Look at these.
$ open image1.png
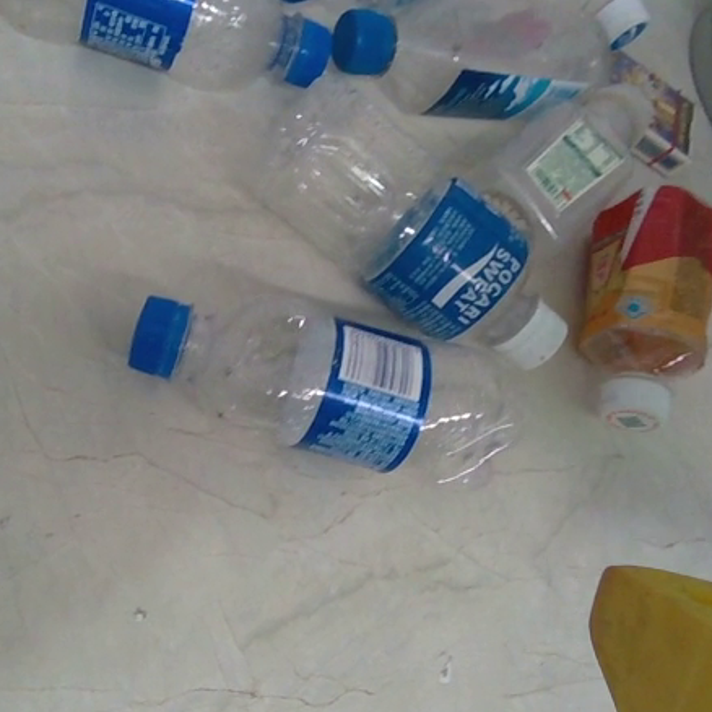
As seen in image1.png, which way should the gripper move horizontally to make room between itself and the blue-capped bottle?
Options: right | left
right
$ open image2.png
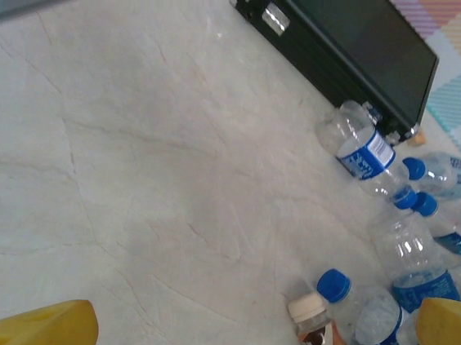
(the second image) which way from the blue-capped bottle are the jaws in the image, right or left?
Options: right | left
left
